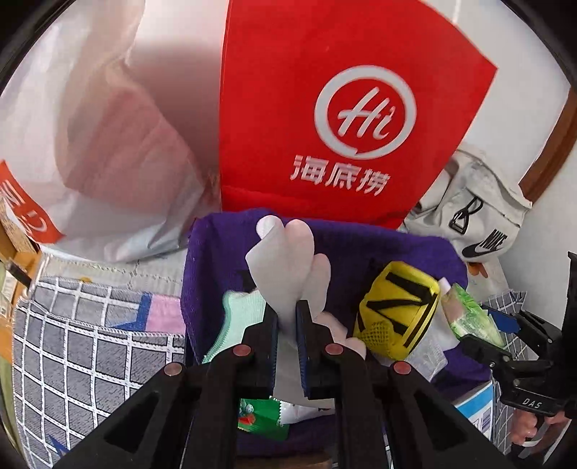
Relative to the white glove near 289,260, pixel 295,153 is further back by 5.8cm.
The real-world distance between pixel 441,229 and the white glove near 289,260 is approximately 26.5cm.
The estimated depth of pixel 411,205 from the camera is 22.7cm.
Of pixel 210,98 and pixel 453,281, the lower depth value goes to pixel 210,98.
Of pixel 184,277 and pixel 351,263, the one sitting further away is pixel 351,263.
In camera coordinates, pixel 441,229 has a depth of 25.7cm.
